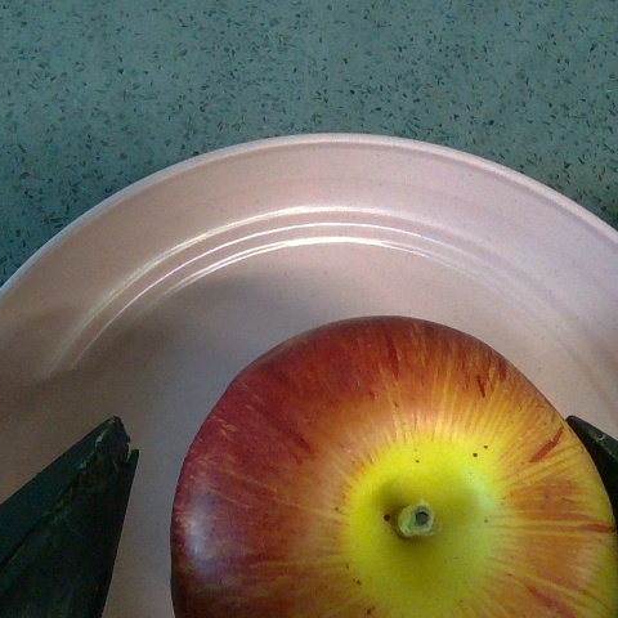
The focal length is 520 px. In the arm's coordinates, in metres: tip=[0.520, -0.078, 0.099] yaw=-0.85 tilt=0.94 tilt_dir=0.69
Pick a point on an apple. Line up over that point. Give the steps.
Apple: at (392, 477)
Going straight down, the gripper lands at: (332, 424)
Gap right in the image ≈ 0.004 m
Gap up in the image ≈ -0.012 m
Image right, in the arm's axes = (cos(yaw), sin(yaw)) = (cos(-0.85), sin(-0.85)) = (0.660, -0.751)
Image up, in the arm's axes = (-sin(yaw), cos(yaw)) = (0.751, 0.660)
Move = gap right × image right + gap up × image up = 0.004 × (0.660, -0.751) + (-0.012) × (0.751, 0.660) = (-0.006, -0.011) m
Goal = tip + move = (0.520, -0.078) + (-0.006, -0.011) = (0.514, -0.089) m
Length of the move = √((-0.006)² + (-0.011)²) = 0.013 m
Already lined up (within 0.02 m)? 0.013 < 0.02, so yes
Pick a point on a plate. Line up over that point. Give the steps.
Plate: at (262, 245)
Going straight down, the gripper lands at: (332, 424)
Gap right in the image ≈ -0.016 m
Gap up in the image ≈ 0.056 m
Image right, in the arm's axes = (cos(yaw), sin(yaw)) = (cos(-0.85), sin(-0.85)) = (0.660, -0.751)
Image up, in the arm's axes = (-sin(yaw), cos(yaw)) = (0.751, 0.660)
Move = gap right × image right + gap up × image up = -0.016 × (0.660, -0.751) + 0.056 × (0.751, 0.660) = (0.031, 0.049) m
Goal = tip + move = (0.520, -0.078) + (0.031, 0.049) = (0.551, -0.029) m
Length of the move = √(0.031² + 0.049²) = 0.058 m
Already lined up (within 0.02 m)? 0.058 ≥ 0.02, so no
